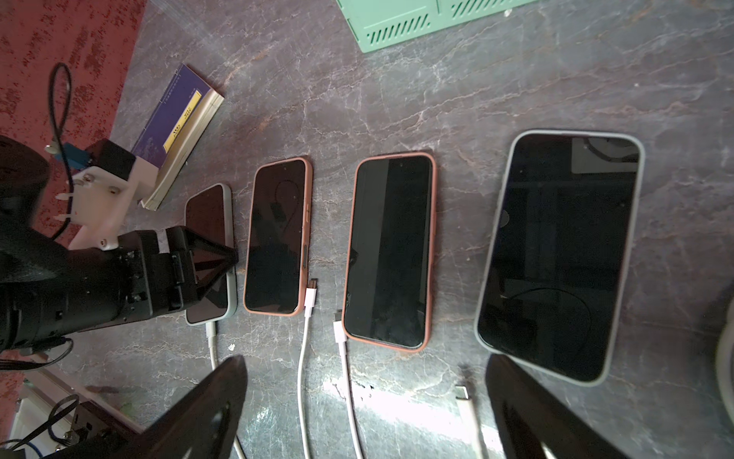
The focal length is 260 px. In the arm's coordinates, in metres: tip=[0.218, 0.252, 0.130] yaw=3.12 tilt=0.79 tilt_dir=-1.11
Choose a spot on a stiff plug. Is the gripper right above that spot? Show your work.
Stiff plug: pixel (209, 327)
Going straight down, the gripper lands at: (426, 330)
Error right in the picture ≈ -0.239 m
Error up in the picture ≈ -0.013 m
Picture right, in the arm's axes = (cos(yaw), sin(yaw)) = (cos(3.12), sin(3.12)) = (-1.000, 0.022)
Picture up, in the arm's axes = (-sin(yaw), cos(yaw)) = (-0.022, -1.000)
Move = error right × picture right + error up × picture up = -0.239 × (-1.000, 0.022) + (-0.013) × (-0.022, -1.000) = (0.239, 0.008) m
Goal = tip + move = (0.218, 0.252) + (0.239, 0.008) = (0.457, 0.260) m
Length of the move = √(0.239² + 0.008²) = 0.239 m
Lined up (within 0.02 m)? 0.239 ≥ 0.02, so no
